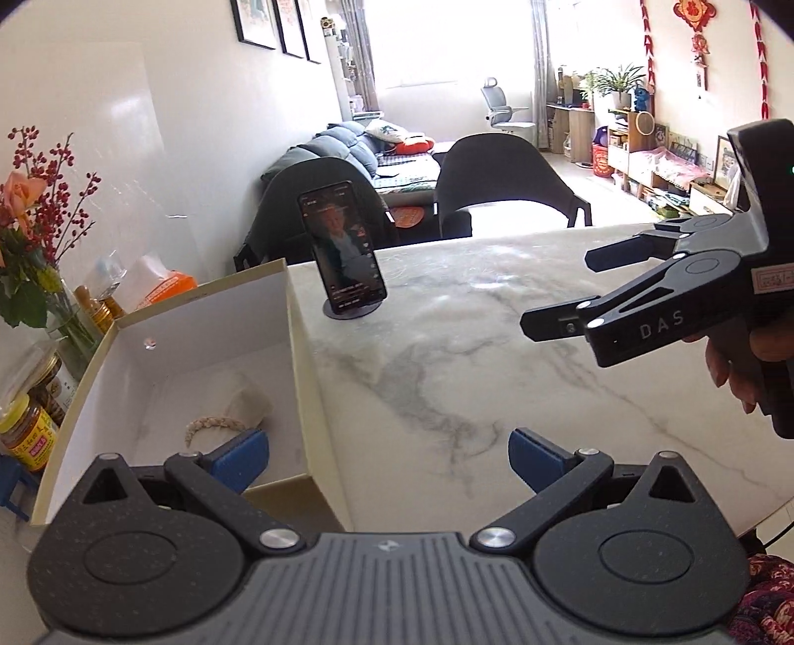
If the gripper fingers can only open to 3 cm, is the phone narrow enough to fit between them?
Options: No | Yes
No

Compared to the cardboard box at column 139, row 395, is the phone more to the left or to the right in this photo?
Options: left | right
right

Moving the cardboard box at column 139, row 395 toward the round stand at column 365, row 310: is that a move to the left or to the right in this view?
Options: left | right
right

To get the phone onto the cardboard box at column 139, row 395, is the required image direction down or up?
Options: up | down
down

